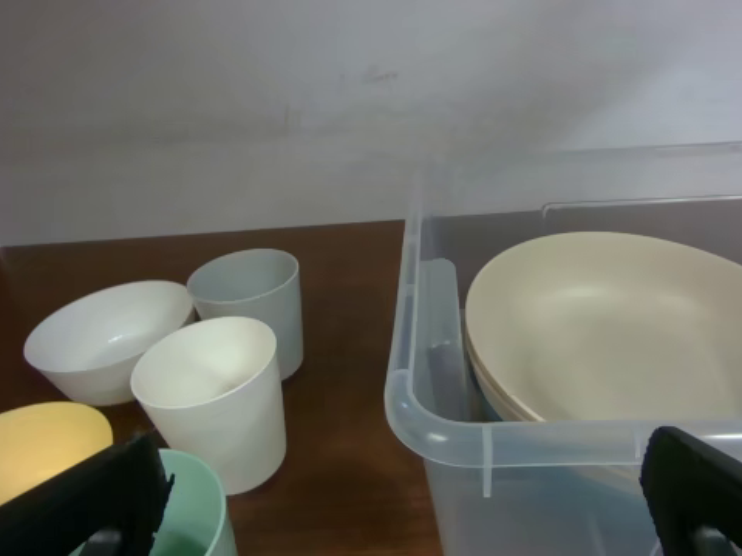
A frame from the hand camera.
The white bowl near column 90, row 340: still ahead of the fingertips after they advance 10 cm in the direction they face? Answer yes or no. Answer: yes
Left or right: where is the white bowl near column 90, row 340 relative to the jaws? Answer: left
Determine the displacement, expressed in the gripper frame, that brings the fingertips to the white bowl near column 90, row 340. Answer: 26.3 cm left, 15.3 cm down and 27.3 cm forward
